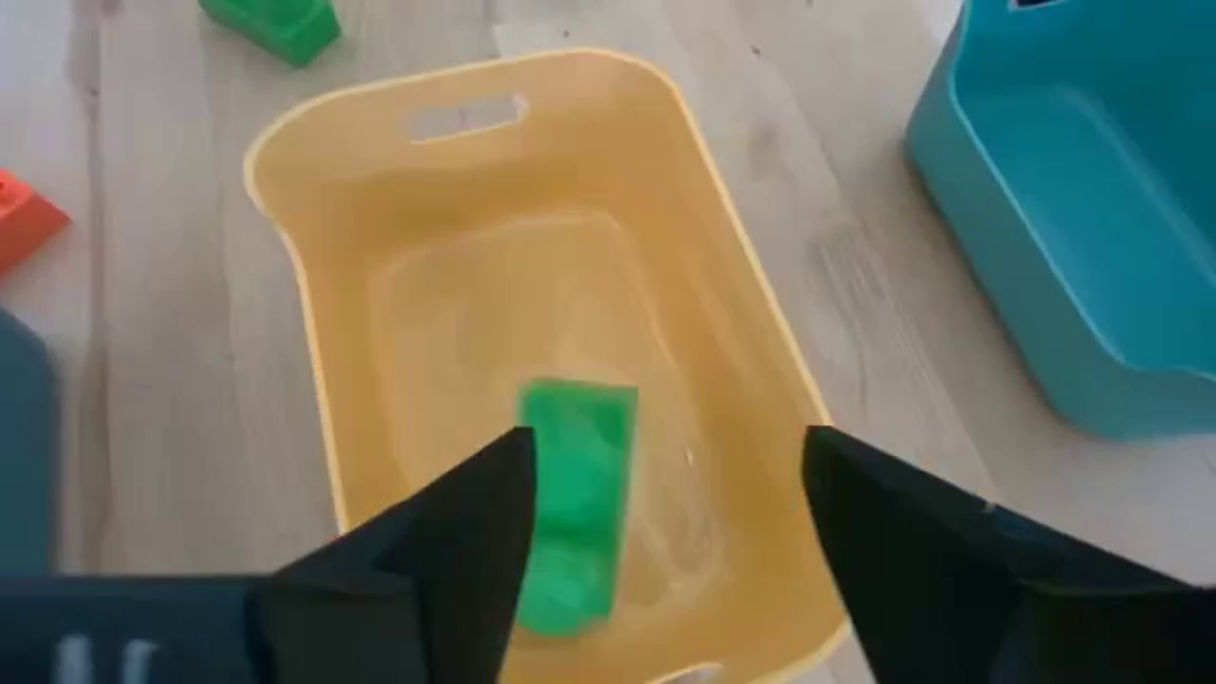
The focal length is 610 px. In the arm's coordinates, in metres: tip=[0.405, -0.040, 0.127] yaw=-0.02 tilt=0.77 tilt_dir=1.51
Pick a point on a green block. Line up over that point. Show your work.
Green block: pixel (293, 27)
Where the gripper would land: (625, 533)
Gap right in the image ≈ -0.154 m
Gap up in the image ≈ 0.221 m
Image right, in the arm's axes = (cos(yaw), sin(yaw)) = (cos(-0.02), sin(-0.02)) = (1.000, -0.020)
Image up, in the arm's axes = (-sin(yaw), cos(yaw)) = (0.020, 1.000)
Move = gap right × image right + gap up × image up = -0.154 × (1.000, -0.020) + 0.221 × (0.020, 1.000) = (-0.150, 0.224) m
Target = tip + move = (0.405, -0.040) + (-0.150, 0.224) = (0.255, 0.184) m
Length of the move = √((-0.150)² + 0.224²) = 0.270 m
Lined up before the move (within 0.02 m)? 0.270 ≥ 0.02, so no
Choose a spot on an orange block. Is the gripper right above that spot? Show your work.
Orange block: pixel (31, 217)
Where the gripper would land: (625, 533)
Gap right in the image ≈ -0.241 m
Gap up in the image ≈ 0.118 m
Image right, in the arm's axes = (cos(yaw), sin(yaw)) = (cos(-0.02), sin(-0.02)) = (1.000, -0.020)
Image up, in the arm's axes = (-sin(yaw), cos(yaw)) = (0.020, 1.000)
Move = gap right × image right + gap up × image up = -0.241 × (1.000, -0.020) + 0.118 × (0.020, 1.000) = (-0.239, 0.123) m
Target = tip + move = (0.405, -0.040) + (-0.239, 0.123) = (0.166, 0.083) m
Length of the move = √((-0.239)² + 0.123²) = 0.269 m
Lined up (within 0.02 m)? 0.269 ≥ 0.02, so no
